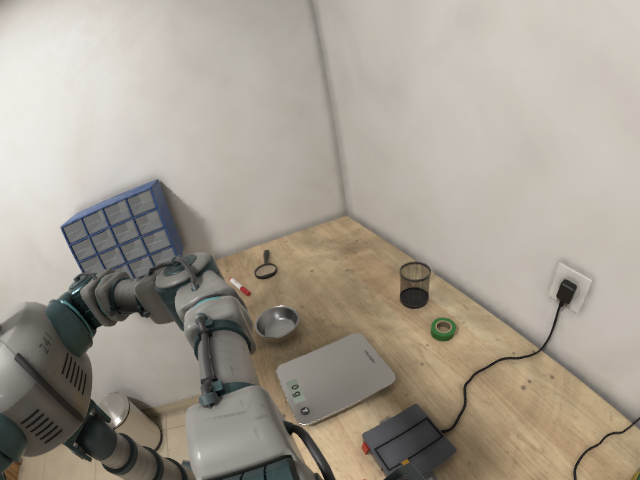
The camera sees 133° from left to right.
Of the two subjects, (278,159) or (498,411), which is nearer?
(498,411)

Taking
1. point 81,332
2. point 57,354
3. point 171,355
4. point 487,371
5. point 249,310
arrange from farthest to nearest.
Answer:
point 171,355 → point 249,310 → point 487,371 → point 81,332 → point 57,354

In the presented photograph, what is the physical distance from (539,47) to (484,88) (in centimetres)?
15.9

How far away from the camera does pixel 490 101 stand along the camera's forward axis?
0.436m

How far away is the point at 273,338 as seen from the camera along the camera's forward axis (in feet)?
2.108

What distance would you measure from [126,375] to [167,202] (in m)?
1.028

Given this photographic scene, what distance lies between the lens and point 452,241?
27.54 inches

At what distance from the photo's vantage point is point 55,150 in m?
0.673

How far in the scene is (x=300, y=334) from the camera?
679 millimetres

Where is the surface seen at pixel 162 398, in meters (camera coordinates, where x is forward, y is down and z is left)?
(1.283, 0.954, 0.948)

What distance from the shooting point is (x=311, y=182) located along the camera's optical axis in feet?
3.845

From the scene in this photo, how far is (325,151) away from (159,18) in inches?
35.20

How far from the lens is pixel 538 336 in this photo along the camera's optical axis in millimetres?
476

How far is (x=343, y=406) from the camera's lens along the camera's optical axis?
463mm

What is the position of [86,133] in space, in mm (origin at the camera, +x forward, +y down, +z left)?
(716, -398, 872)

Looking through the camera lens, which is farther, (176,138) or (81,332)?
(176,138)

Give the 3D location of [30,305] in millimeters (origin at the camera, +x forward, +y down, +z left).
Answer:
(300, 122, 541)

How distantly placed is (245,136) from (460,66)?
792 mm

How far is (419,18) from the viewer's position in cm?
48.5

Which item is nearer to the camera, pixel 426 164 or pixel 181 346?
pixel 426 164

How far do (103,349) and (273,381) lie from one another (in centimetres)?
113.9

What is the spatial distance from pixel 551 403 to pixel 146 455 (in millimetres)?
936

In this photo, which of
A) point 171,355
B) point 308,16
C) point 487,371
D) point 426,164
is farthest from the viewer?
point 171,355
